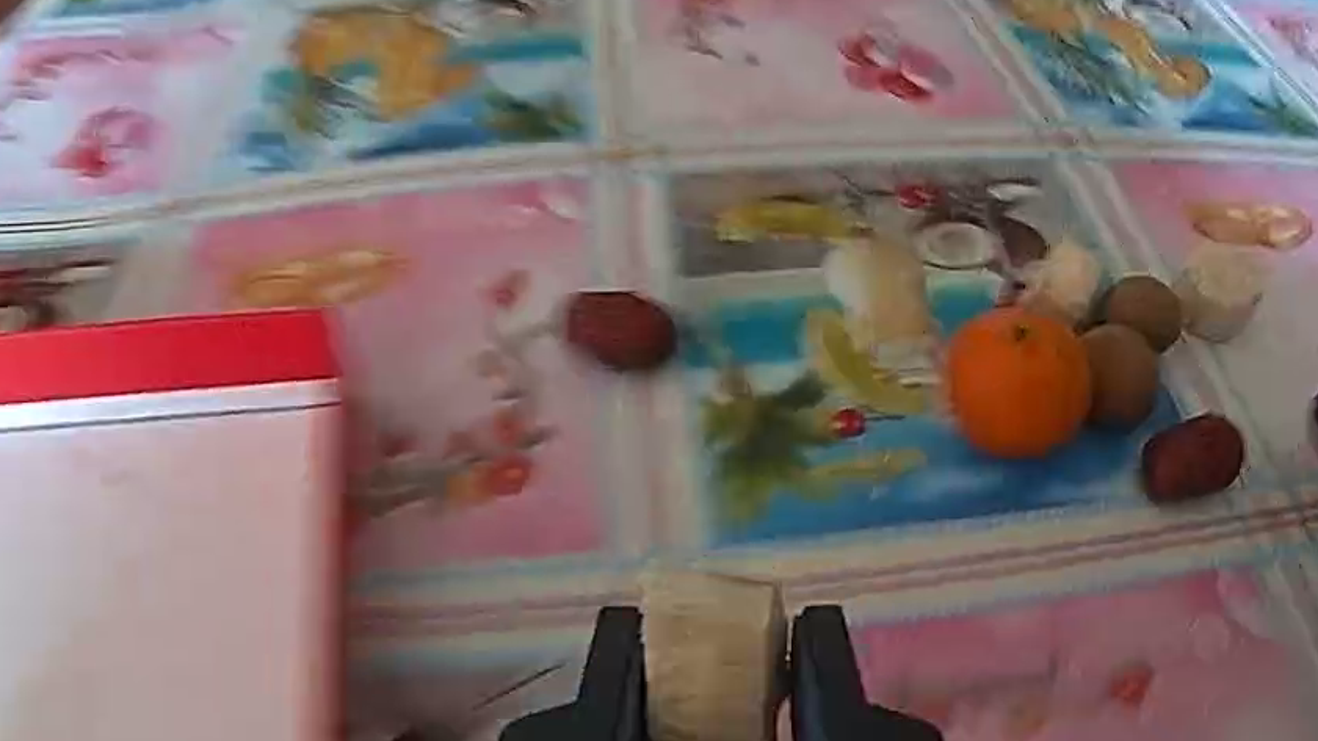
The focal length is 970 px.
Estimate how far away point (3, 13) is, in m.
1.041
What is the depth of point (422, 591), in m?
0.188
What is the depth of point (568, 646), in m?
0.181
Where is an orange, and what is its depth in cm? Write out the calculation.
Position in the image: (1014, 365)
Opposite edges: (1007, 305), (1029, 457)
Span in pixels = sqrt((1029 - 1007)^2 + (457 - 305)^2) = 154 px
Physical span ≈ 3.3 cm
Distance from the camera = focal length * physical span / span in pixels = 970 * 3.3 / 154 = 20.8 cm
